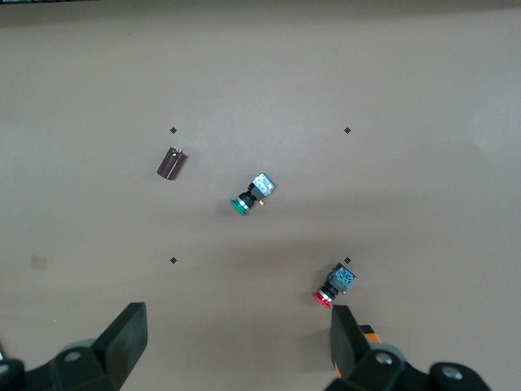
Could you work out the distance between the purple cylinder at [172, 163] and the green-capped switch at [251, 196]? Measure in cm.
14.7 centimeters
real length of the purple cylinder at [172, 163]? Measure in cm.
5.6 centimeters
